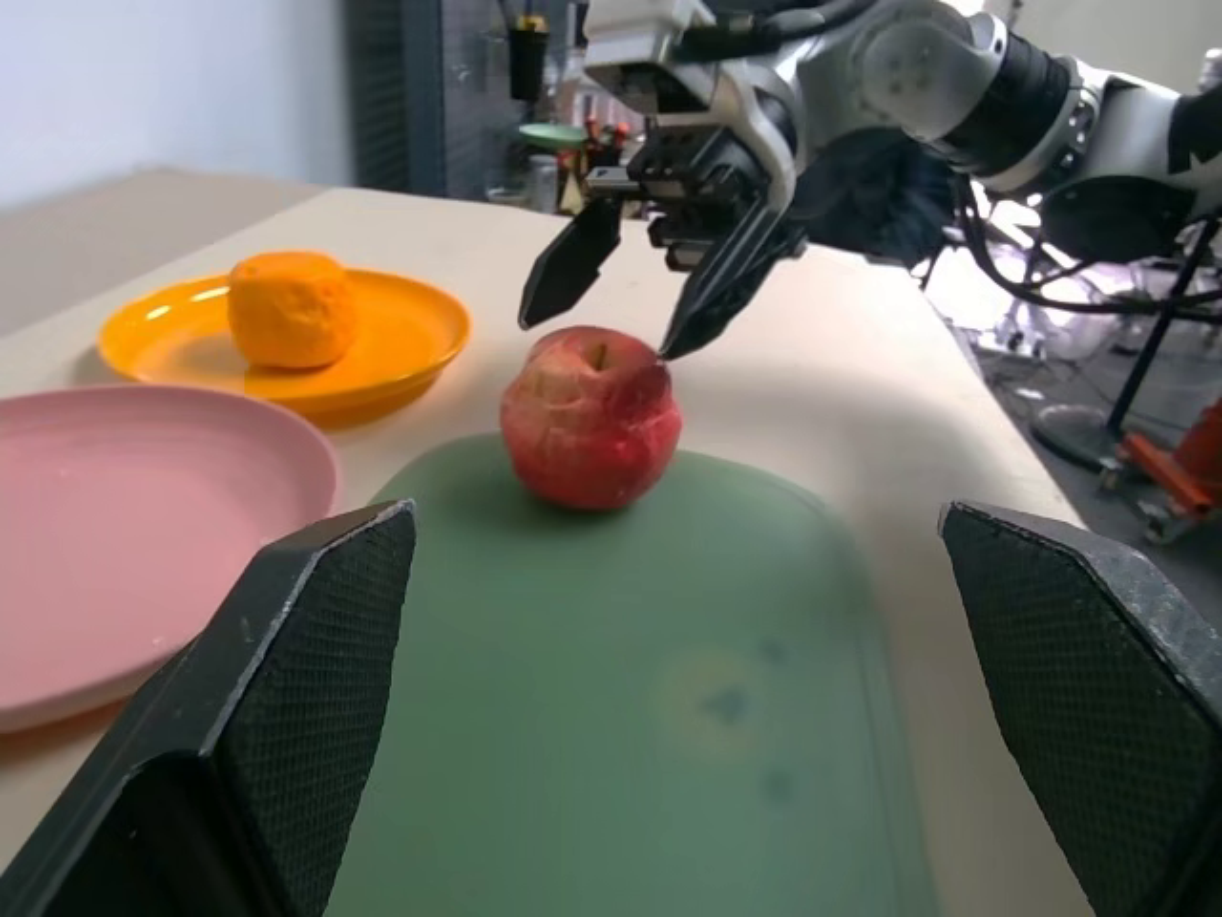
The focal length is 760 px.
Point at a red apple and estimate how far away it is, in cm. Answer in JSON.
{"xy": [592, 421], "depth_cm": 29.3}
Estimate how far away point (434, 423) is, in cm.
38.5
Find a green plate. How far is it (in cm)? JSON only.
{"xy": [642, 725], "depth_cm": 23.2}
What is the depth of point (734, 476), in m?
0.361
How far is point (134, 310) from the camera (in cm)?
42.7
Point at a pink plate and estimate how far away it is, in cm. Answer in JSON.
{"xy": [142, 491], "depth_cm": 30.1}
